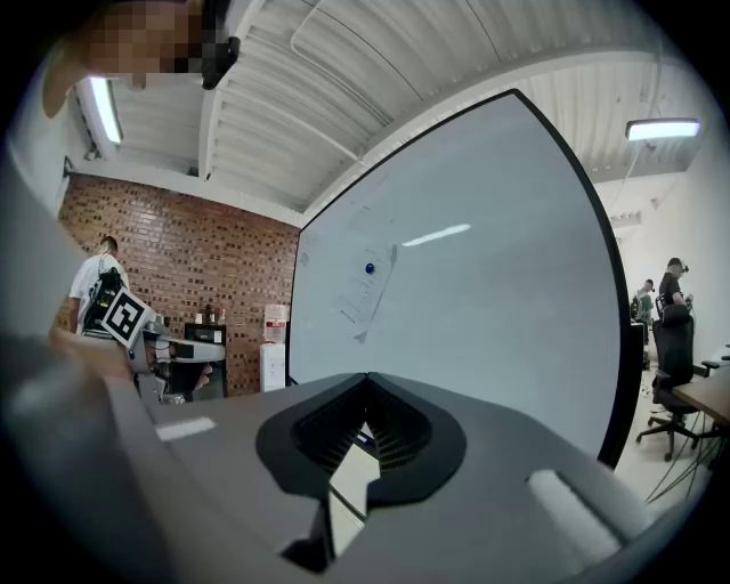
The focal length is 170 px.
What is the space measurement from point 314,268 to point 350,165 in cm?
132.1

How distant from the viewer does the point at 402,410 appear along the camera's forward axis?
70 mm

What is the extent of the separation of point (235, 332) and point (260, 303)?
438mm

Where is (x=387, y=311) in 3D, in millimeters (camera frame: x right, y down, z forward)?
(49, 55, 415)

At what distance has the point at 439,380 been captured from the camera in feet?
0.957

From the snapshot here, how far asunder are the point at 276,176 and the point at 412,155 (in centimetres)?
191.4

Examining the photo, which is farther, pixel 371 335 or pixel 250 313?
pixel 250 313

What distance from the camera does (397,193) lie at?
0.438 metres

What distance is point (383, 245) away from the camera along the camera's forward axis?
1.484 feet

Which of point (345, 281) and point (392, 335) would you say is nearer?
point (392, 335)

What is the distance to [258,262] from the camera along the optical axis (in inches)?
73.23

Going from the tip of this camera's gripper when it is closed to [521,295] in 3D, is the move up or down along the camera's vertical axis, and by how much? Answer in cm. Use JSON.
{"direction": "up", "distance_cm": 4.3}

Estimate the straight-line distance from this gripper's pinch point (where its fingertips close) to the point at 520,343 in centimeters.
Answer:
26.1

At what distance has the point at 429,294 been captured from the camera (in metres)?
0.337

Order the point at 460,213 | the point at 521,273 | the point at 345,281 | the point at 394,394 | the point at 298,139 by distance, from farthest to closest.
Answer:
the point at 298,139
the point at 345,281
the point at 460,213
the point at 521,273
the point at 394,394

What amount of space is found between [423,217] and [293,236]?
2168 mm

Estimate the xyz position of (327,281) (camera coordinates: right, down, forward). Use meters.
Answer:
(-0.150, -0.032, 0.649)

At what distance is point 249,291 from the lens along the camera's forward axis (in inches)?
69.96

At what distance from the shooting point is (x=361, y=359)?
460 mm

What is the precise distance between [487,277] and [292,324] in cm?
90.0

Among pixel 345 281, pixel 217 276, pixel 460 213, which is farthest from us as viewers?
pixel 217 276

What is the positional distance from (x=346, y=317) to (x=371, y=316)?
0.112 meters

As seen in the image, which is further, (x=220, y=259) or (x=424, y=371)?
(x=220, y=259)

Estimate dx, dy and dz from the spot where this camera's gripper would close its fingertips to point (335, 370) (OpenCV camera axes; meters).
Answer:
(-0.098, 0.218, 0.437)

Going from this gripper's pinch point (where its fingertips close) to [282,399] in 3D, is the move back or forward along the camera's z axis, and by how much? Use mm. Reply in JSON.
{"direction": "back", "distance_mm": 40}

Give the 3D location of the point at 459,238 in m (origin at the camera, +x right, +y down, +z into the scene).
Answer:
(0.178, -0.098, 0.303)

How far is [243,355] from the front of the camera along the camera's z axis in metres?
1.668
